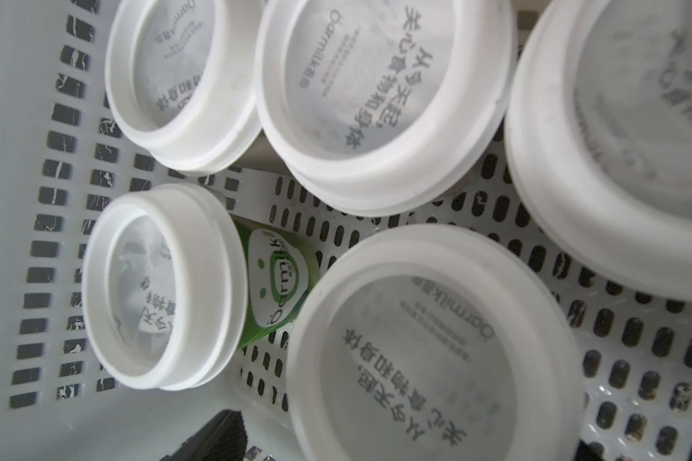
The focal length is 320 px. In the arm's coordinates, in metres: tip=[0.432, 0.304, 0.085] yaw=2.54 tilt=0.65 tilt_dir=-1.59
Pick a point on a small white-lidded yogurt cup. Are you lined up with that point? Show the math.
Small white-lidded yogurt cup: at (387, 55)
Going straight down, the gripper lands at: (385, 425)
Error right in the image ≈ 0.006 m
Error up in the image ≈ 0.095 m
Image right, in the arm's axes = (cos(yaw), sin(yaw)) = (cos(2.54), sin(2.54)) = (-0.824, 0.566)
Image up, in the arm's axes = (-sin(yaw), cos(yaw)) = (-0.566, -0.824)
Move = error right · image right + error up · image up = 0.006 · (-0.824, 0.566) + 0.095 · (-0.566, -0.824) = (-0.059, -0.075) m
Target = tip + move = (0.432, 0.304) + (-0.059, -0.075) = (0.373, 0.229) m
Distance to move = √((-0.059)² + (-0.075)²) = 0.095 m
Lined up (within 0.02 m)? 0.095 ≥ 0.02, so no
